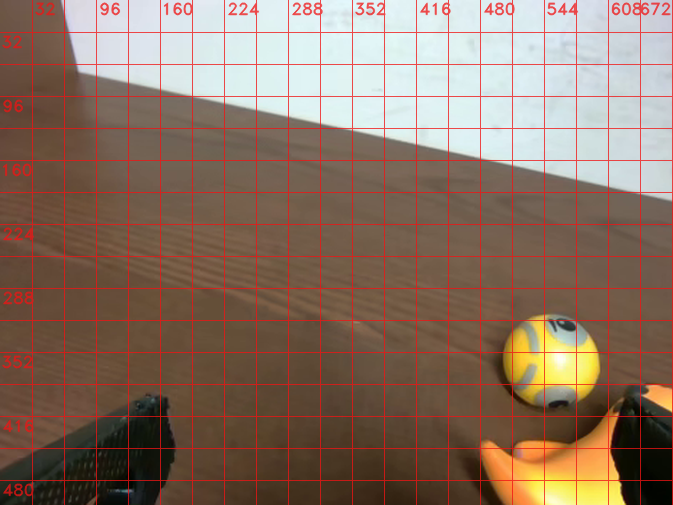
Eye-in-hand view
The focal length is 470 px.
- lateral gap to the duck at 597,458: Right by 3.9 inches.
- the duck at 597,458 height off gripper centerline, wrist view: Down by 4.1 inches.
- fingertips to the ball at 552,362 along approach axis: 5.8 inches.
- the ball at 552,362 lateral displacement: Right by 3.9 inches.
